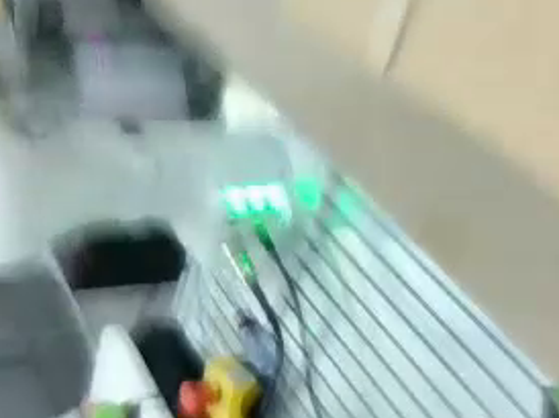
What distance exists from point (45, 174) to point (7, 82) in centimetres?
160.7

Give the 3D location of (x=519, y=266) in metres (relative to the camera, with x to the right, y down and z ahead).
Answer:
(0.143, 0.034, 0.424)

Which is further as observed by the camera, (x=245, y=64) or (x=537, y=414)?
(x=245, y=64)

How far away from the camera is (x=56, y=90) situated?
7.280 ft

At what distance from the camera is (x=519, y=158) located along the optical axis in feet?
0.943

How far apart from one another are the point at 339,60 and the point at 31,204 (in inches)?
12.16

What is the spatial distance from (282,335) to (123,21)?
168.0cm

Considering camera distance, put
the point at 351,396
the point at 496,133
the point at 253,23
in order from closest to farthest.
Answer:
1. the point at 496,133
2. the point at 253,23
3. the point at 351,396

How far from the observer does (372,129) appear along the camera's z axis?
1.741 ft

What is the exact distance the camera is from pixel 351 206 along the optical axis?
2.521 ft

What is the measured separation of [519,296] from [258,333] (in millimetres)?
520

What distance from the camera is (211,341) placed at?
3.393ft

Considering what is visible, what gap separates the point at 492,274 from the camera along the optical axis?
0.441 m

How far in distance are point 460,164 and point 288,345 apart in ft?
1.515

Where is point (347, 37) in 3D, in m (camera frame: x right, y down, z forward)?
(0.035, -0.089, 0.376)

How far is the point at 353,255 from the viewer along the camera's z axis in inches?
30.26

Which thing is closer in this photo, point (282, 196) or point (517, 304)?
point (517, 304)

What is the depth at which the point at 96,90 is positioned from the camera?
2265 millimetres

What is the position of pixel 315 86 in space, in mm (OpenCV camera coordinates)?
(28, -99, 589)

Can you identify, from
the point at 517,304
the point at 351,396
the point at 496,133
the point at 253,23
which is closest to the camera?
the point at 496,133

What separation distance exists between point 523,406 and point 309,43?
35.4 centimetres

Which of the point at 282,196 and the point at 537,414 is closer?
the point at 537,414

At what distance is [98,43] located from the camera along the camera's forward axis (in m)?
2.254
